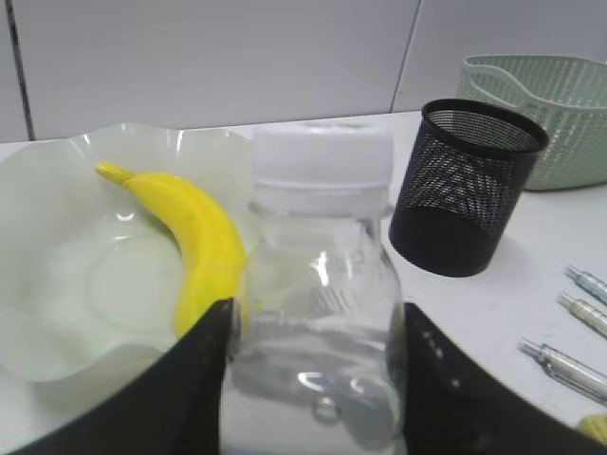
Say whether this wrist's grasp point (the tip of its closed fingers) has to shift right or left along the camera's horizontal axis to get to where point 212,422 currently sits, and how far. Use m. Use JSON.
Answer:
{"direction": "left", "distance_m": 0.020}

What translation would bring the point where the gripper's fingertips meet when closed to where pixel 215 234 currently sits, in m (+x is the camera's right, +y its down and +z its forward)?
(-0.052, -0.018, 0.145)

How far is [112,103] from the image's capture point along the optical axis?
43.6 centimetres

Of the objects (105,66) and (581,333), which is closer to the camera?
(581,333)

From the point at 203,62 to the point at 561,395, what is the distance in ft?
1.28

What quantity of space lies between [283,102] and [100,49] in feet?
0.62

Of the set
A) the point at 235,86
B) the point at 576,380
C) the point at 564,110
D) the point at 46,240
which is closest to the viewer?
the point at 576,380

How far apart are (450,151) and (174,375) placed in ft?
0.79

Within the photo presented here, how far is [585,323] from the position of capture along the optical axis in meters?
0.30

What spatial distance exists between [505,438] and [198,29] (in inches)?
17.17

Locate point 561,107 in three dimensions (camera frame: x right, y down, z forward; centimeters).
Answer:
(21.2, -8.5, 38.8)

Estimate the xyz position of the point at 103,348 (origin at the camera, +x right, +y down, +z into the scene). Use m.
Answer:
(-0.100, 0.069, 0.236)

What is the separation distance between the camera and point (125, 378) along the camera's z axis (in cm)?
22.4

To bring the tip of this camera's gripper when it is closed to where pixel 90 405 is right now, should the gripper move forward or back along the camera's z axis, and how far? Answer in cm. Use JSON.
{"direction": "forward", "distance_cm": 9.3}

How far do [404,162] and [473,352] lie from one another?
9.38 inches

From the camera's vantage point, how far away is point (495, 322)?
291 mm

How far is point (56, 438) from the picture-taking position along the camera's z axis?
0.208ft

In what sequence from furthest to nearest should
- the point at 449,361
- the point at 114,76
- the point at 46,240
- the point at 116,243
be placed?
the point at 114,76 → the point at 116,243 → the point at 46,240 → the point at 449,361

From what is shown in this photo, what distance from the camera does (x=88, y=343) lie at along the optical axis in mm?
236

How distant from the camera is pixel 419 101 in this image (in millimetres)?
604

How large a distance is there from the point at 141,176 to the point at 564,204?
1.208 feet

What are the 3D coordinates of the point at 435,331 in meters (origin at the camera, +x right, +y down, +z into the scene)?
(0.028, 0.026, 0.100)

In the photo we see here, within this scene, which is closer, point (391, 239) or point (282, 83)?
point (391, 239)

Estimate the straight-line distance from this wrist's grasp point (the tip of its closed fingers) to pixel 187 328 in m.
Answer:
0.09

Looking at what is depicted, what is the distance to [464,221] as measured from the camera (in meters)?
0.30

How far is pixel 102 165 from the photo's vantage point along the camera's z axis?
317mm

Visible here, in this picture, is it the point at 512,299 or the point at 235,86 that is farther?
the point at 235,86
